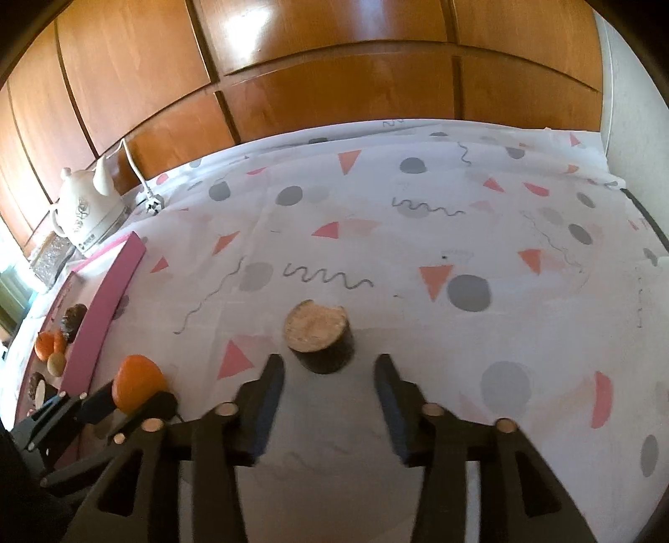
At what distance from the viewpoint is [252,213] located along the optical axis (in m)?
0.257

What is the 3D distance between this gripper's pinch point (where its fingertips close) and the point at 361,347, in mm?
19

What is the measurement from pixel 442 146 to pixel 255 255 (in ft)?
0.755

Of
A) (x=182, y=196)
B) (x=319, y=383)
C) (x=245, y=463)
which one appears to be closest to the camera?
(x=245, y=463)

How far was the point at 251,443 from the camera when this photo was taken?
0.209 feet

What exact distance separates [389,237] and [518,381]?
13.8 centimetres

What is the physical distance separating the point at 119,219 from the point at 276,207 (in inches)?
15.71

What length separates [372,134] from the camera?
1.102 feet

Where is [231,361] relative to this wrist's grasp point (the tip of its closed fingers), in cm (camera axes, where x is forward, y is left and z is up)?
(1.5, 6.0, -0.6)

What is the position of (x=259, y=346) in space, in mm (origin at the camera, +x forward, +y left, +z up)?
(149, 42, -33)

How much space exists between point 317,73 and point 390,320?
1.275 ft

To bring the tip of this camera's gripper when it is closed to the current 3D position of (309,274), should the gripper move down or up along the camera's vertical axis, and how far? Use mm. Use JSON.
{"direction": "up", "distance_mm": 49}

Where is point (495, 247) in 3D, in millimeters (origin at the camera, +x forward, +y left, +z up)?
(164, -128, 34)

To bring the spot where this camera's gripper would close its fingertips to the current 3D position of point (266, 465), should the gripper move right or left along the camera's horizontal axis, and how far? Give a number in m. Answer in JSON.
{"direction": "left", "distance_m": 0.030}

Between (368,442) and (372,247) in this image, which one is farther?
(372,247)

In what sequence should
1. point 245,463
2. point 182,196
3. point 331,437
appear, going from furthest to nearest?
1. point 182,196
2. point 331,437
3. point 245,463

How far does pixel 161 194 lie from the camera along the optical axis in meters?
0.400

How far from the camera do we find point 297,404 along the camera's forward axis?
0.397 feet

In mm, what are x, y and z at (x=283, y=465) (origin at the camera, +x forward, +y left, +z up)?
(100, 21, -82)

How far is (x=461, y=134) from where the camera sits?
0.976 ft

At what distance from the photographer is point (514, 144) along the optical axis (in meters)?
0.272

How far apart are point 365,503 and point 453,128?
0.448 meters

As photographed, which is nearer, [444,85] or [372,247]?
[372,247]

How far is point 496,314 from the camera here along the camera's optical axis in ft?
0.427

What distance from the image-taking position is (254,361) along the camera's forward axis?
0.143 m

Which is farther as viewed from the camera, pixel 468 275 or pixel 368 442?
pixel 468 275

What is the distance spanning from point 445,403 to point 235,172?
389 mm
